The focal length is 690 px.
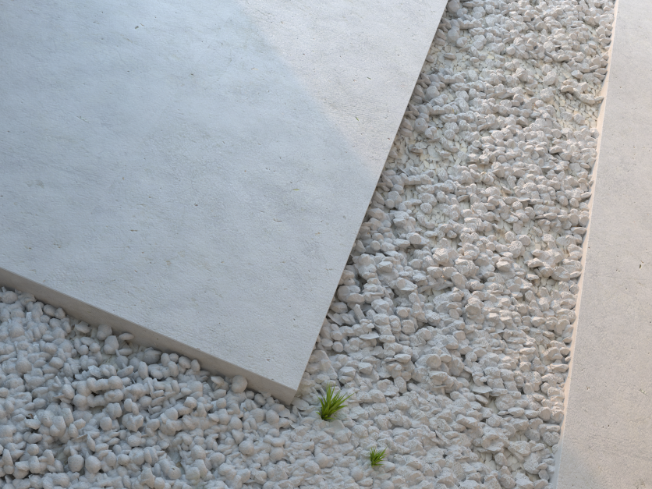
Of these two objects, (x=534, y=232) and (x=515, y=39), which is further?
(x=515, y=39)

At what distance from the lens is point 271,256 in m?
2.16

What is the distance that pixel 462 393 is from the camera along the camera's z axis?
7.02 ft

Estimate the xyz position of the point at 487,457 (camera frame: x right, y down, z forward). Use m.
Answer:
(0.49, 0.65, 2.06)

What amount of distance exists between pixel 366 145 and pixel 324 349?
0.83 meters

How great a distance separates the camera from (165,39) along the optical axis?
263cm

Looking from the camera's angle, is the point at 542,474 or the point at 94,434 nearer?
the point at 94,434

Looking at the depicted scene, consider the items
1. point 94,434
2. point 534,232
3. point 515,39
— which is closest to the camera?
point 94,434

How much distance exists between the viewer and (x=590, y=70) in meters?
3.42

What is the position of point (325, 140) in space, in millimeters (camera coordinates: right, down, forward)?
(-2, -368, 2530)

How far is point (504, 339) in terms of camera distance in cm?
234

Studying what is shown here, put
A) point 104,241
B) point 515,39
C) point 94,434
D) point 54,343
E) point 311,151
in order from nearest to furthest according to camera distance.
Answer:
point 94,434, point 54,343, point 104,241, point 311,151, point 515,39

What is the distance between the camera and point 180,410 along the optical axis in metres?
1.83

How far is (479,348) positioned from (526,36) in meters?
1.79

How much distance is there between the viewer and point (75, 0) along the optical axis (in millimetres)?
2632

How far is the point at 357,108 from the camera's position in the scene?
268 centimetres

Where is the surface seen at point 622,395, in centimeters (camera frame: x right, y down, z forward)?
(99, 50, 226)

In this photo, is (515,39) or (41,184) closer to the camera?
(41,184)

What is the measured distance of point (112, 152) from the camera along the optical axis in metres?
2.25

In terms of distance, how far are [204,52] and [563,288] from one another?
1.58 m

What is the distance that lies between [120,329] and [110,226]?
1.07ft

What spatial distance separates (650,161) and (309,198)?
1624mm

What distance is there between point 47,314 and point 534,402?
5.02ft
